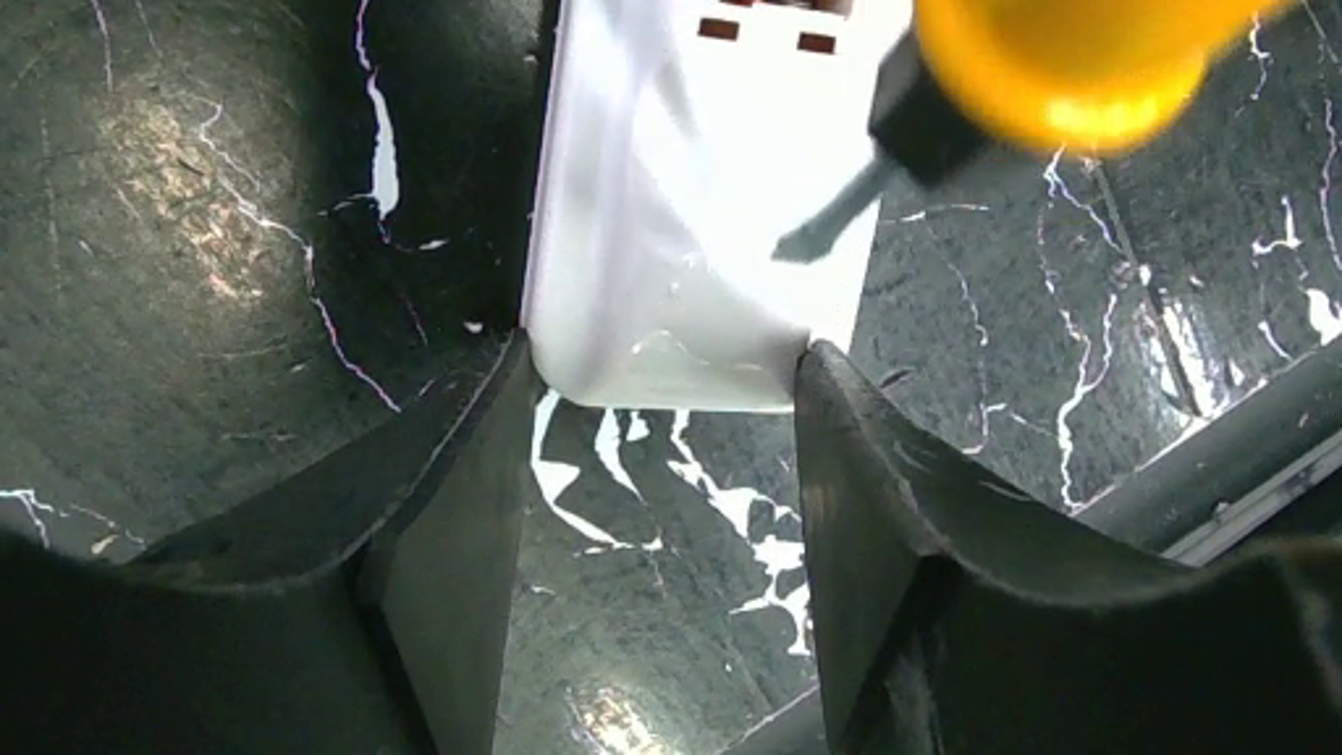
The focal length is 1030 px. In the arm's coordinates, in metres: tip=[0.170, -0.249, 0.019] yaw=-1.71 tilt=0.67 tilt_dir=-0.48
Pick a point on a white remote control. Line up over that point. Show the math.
White remote control: pixel (682, 116)
Where the gripper would land: (659, 362)
Error right in the picture ≈ 0.002 m
Error up in the picture ≈ 0.037 m
Picture right, in the arm's axes = (cos(yaw), sin(yaw)) = (cos(-1.71), sin(-1.71)) = (-0.139, -0.990)
Picture up, in the arm's axes = (-sin(yaw), cos(yaw)) = (0.990, -0.139)
Move = error right × picture right + error up × picture up = 0.002 × (-0.139, -0.990) + 0.037 × (0.990, -0.139) = (0.036, -0.007) m
Target = tip + move = (0.170, -0.249) + (0.036, -0.007) = (0.206, -0.256) m
Distance to move = √(0.036² + (-0.007)²) = 0.037 m
Lined up before the move (within 0.02 m)? 0.037 ≥ 0.02, so no
